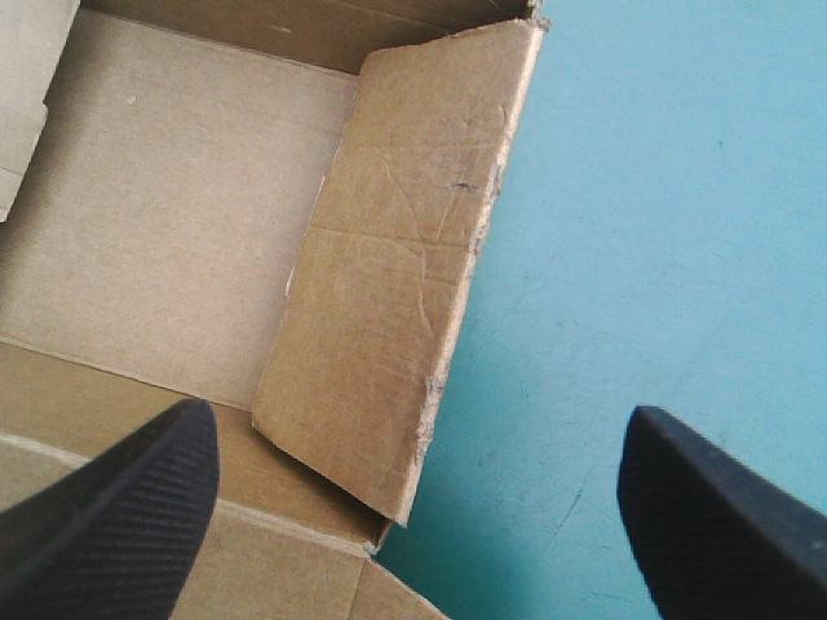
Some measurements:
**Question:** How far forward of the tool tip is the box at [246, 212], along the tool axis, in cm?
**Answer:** 19.8 centimetres.

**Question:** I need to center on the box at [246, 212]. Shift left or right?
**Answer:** Left.

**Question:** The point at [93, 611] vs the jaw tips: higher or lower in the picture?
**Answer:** Lower.

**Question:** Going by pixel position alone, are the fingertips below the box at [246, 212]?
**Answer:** Yes.

